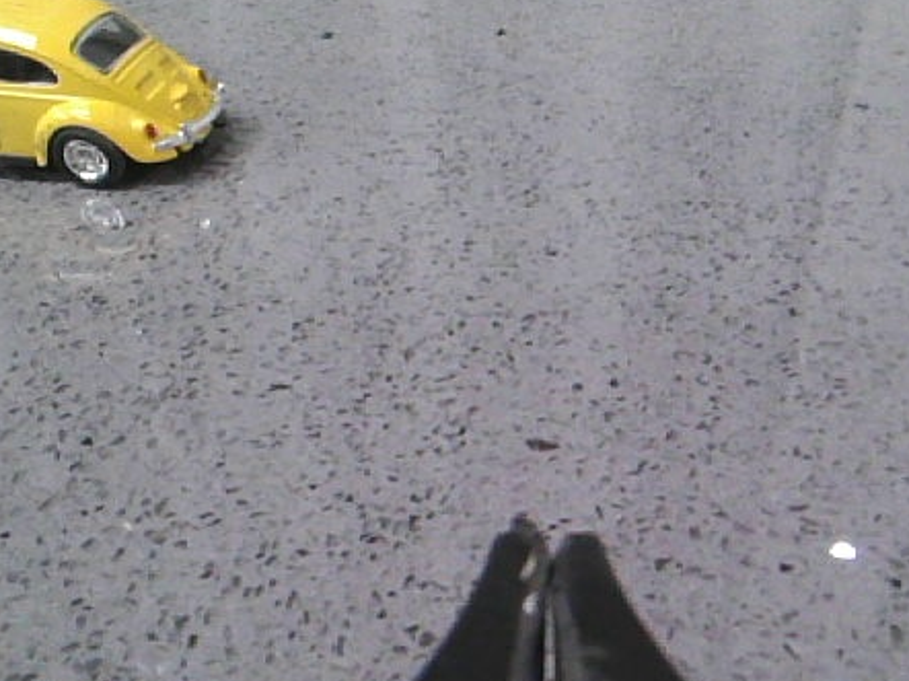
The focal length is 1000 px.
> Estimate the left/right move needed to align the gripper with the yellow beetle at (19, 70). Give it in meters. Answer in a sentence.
Measured sideways from the fingers, the position of the yellow beetle at (19, 70) is 0.129 m left.
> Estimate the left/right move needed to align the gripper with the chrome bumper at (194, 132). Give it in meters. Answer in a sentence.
Measured sideways from the fingers, the position of the chrome bumper at (194, 132) is 0.091 m left.
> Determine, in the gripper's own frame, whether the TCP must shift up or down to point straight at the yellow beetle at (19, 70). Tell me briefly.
The gripper should go up.
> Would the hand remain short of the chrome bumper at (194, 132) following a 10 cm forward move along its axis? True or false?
true
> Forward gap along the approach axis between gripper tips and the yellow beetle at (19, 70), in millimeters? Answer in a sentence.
In the pointing direction, the distance still to close between the jaws and the yellow beetle at (19, 70) is 161 mm.
